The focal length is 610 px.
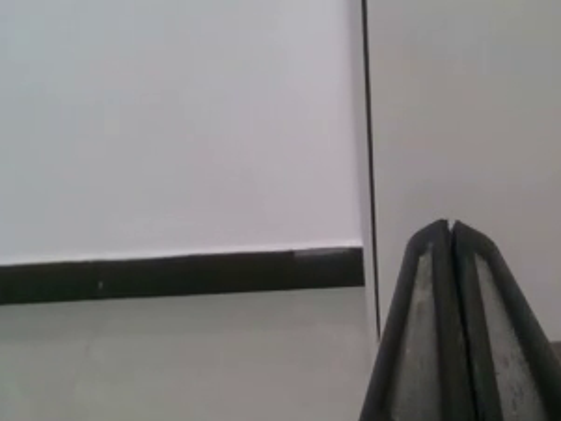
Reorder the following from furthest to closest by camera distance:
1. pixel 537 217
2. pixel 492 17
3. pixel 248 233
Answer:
pixel 248 233 > pixel 537 217 > pixel 492 17

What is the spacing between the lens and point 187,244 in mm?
829

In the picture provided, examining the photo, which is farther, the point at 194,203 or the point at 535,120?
the point at 194,203

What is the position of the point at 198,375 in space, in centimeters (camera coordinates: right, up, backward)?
(-9.9, -20.4, -75.4)

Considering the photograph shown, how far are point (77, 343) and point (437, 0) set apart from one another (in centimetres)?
64.0

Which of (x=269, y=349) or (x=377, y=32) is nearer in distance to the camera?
(x=377, y=32)

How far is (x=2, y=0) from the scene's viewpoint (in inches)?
27.19

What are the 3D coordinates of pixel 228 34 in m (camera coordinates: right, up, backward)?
(-0.051, 0.186, -0.681)

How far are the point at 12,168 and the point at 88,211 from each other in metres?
0.10

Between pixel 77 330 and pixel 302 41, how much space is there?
0.48 meters

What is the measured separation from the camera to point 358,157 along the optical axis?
0.47 metres

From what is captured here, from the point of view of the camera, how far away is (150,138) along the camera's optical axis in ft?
2.48

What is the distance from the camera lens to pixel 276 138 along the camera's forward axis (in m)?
0.74

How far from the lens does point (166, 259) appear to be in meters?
0.83

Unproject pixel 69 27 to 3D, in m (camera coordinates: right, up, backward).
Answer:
(-0.213, 0.189, -0.697)

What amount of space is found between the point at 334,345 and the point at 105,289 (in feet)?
1.07

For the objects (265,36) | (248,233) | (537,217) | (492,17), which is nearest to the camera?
(492,17)

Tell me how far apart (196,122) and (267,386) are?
0.32 meters

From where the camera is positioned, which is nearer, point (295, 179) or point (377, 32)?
point (377, 32)

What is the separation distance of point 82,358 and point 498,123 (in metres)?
0.60

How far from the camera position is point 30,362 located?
81.0 centimetres

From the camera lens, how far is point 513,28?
15.84 inches

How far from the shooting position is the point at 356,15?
0.40 meters
